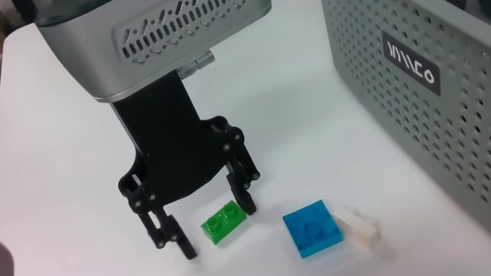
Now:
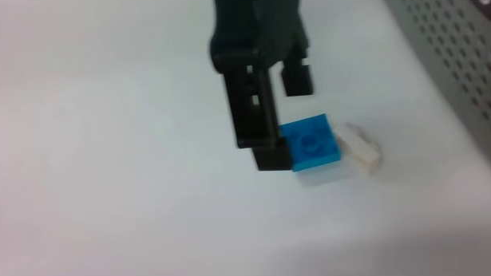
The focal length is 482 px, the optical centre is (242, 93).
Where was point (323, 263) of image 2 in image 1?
out of view
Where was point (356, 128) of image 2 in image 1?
[352, 209]
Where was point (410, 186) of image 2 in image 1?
[410, 254]
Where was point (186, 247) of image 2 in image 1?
out of view
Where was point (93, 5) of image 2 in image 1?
[97, 136]
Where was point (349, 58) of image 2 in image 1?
[334, 149]
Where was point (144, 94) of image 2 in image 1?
hidden
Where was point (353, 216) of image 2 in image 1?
out of view
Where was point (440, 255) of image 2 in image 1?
out of view
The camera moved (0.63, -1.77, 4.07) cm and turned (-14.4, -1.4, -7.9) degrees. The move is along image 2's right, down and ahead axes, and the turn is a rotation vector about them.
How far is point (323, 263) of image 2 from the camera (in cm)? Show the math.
Match in image 1: out of view, so can't triangulate
Depth by eye ≈ 26.9 cm
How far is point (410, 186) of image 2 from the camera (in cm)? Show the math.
Match in image 1: (410, 254)
Lens distortion: small
With the camera's turn undone = (410, 254) rotated by (14.4, 1.4, 7.9) degrees = (399, 149)
Shift in y = 149 − 186 = -37 px
Pixels from centre = 149 − 93 = 56 px
Depth = (focal length × move down − pixels from centre × move ahead) / shift = (482 × (-1.77) − 56 × 4.07) / (-37) = (-853.14 − 227.92) / (-37) = -1081.06 / (-37) = 29.2 cm
